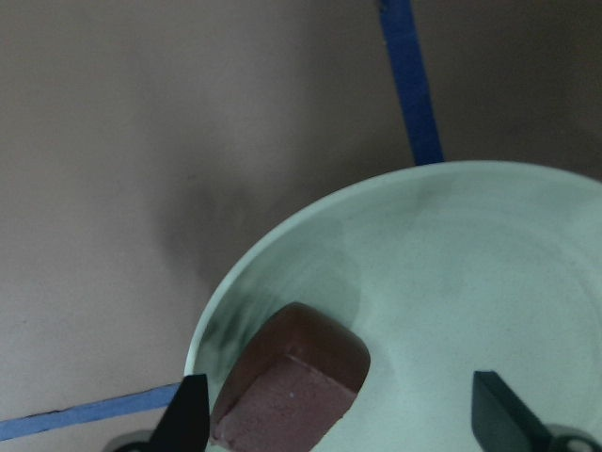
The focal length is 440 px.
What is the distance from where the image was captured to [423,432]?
193mm

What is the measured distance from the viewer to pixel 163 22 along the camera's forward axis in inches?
5.58

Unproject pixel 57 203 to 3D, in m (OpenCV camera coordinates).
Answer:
(-0.095, -0.008, 0.166)

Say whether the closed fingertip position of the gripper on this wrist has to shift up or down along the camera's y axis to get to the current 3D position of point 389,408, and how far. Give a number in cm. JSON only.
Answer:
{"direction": "down", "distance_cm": 2.1}

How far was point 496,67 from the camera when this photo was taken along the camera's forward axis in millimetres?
142

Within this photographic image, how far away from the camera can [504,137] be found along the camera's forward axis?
15.0cm

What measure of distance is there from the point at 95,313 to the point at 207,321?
0.06 metres

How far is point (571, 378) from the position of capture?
179 mm

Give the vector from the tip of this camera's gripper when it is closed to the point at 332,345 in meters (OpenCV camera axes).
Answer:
(-0.003, -0.021, -0.025)

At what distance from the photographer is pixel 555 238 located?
0.16 metres

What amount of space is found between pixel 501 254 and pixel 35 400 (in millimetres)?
215

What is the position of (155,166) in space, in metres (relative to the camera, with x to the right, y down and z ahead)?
(-0.055, -0.022, 0.159)

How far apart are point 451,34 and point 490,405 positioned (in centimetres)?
11.5

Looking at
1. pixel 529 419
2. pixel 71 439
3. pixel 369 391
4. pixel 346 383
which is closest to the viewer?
pixel 529 419

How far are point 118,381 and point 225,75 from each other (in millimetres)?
142

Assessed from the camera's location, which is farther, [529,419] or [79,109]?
[79,109]

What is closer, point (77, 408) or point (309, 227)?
point (309, 227)

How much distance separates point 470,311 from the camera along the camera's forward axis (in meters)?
0.17

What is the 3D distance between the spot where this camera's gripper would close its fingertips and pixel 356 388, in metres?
0.02

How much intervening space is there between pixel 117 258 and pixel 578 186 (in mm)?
165

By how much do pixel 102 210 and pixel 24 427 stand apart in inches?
4.92

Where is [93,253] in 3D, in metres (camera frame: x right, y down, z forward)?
(-0.084, 0.011, 0.173)

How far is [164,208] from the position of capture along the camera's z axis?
16.5 centimetres

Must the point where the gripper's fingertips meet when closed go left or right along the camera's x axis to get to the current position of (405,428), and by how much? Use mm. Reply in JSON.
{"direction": "right", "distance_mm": 33}

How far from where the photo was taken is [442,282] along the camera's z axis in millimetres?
167

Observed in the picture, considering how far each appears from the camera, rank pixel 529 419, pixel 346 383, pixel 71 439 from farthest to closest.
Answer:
1. pixel 71 439
2. pixel 346 383
3. pixel 529 419

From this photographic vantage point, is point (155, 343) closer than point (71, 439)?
Yes
